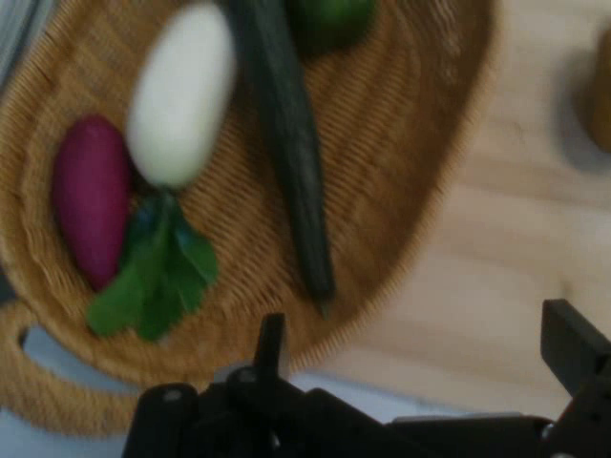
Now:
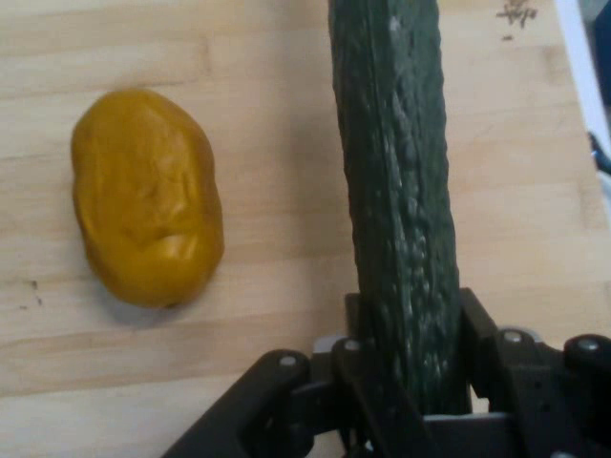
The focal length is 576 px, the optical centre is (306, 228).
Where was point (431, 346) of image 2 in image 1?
out of view
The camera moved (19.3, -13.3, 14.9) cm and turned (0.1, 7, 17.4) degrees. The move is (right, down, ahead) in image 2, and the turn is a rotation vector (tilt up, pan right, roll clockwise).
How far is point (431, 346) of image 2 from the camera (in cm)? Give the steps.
Same point in image 1: out of view, so can't triangulate
Depth by eye ≈ 15.3 cm
